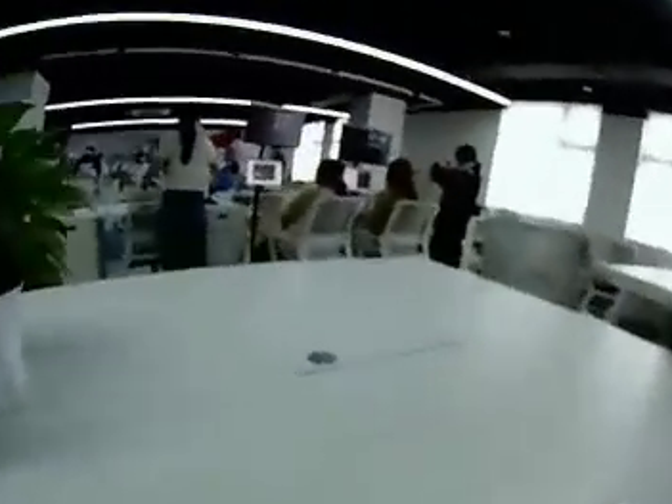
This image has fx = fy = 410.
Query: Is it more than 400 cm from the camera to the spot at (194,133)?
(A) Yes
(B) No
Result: B
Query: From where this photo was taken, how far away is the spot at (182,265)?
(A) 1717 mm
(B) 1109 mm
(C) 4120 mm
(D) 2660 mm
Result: D
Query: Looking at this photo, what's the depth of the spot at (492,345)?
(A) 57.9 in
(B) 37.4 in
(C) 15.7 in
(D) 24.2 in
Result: D
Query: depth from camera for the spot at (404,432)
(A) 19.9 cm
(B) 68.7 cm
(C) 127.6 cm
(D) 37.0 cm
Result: D
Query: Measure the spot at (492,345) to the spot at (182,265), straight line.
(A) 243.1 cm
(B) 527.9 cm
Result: A
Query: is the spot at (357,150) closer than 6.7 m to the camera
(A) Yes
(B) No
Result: A
